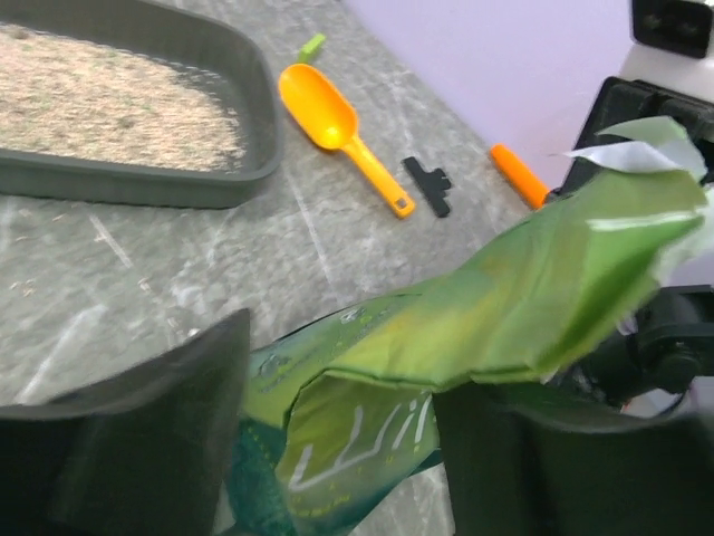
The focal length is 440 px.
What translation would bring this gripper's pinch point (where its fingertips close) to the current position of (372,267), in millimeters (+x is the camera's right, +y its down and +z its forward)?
(24, -21, 322)

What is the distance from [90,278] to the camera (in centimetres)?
34.0

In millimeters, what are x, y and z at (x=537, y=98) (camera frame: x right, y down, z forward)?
(293, -278, 700)

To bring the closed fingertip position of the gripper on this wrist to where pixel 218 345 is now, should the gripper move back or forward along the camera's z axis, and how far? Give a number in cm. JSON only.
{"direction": "back", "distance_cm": 3.5}

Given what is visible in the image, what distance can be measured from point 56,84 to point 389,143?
0.394 metres

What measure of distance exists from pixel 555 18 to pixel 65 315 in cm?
72.6

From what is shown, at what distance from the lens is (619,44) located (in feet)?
1.980

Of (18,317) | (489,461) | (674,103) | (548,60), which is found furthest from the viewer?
(548,60)

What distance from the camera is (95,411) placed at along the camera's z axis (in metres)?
0.067

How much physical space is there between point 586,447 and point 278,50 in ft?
2.280

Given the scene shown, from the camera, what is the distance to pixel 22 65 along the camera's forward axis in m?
0.414

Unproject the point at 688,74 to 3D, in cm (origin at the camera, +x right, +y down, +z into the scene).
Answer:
(18.2, -10.7, 23.6)

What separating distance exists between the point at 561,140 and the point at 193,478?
75.4 cm

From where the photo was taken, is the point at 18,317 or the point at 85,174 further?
the point at 85,174

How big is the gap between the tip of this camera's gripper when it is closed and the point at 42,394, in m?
0.251

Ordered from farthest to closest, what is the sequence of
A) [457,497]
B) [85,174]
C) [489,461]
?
[85,174] > [457,497] > [489,461]

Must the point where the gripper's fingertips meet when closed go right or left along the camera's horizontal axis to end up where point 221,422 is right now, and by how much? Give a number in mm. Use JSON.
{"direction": "left", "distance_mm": 30}

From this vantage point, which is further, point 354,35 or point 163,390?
point 354,35

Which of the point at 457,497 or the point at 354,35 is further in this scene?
the point at 354,35

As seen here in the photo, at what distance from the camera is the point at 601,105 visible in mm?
252

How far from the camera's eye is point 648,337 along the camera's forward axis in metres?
0.421

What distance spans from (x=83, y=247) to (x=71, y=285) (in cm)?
3.7

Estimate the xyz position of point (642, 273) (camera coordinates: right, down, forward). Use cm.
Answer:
(6.1, 0.0, 9.2)

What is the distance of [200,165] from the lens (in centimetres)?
44.4

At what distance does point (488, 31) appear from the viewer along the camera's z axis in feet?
2.313

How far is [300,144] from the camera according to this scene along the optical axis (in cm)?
53.7

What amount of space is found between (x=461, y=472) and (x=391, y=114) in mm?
634
